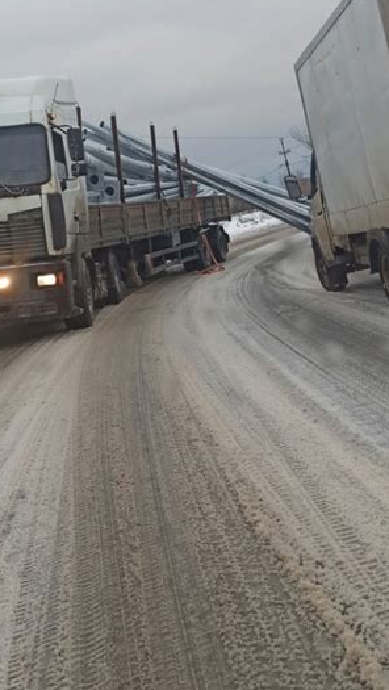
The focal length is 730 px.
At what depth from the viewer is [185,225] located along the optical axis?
68.5ft

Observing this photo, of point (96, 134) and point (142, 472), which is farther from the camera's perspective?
point (96, 134)

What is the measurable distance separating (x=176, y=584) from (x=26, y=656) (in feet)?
2.08

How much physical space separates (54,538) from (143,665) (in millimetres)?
1186

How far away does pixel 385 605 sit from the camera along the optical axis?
256 centimetres

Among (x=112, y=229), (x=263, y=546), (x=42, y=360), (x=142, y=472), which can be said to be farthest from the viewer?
(x=112, y=229)

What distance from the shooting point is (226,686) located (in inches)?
89.1

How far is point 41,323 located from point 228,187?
16936 mm

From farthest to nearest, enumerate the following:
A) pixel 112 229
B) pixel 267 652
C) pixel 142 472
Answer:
pixel 112 229, pixel 142 472, pixel 267 652

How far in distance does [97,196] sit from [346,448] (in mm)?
15217

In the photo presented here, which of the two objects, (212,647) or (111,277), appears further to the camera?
(111,277)

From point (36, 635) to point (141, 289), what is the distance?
1536cm

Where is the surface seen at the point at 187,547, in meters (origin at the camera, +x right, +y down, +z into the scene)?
(-0.03, 0.87, 3.24)

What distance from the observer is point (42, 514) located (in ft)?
12.5

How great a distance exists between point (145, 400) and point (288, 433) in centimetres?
170

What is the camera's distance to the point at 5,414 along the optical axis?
605 cm

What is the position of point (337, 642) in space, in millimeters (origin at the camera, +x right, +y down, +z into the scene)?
(450, 936, 2404)

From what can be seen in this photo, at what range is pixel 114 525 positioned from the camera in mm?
3581

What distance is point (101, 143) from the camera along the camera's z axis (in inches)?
856

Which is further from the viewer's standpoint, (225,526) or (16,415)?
(16,415)

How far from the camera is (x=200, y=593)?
283 cm

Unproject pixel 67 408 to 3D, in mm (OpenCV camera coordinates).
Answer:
(-1047, 514, 6025)

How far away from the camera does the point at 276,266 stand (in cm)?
1933
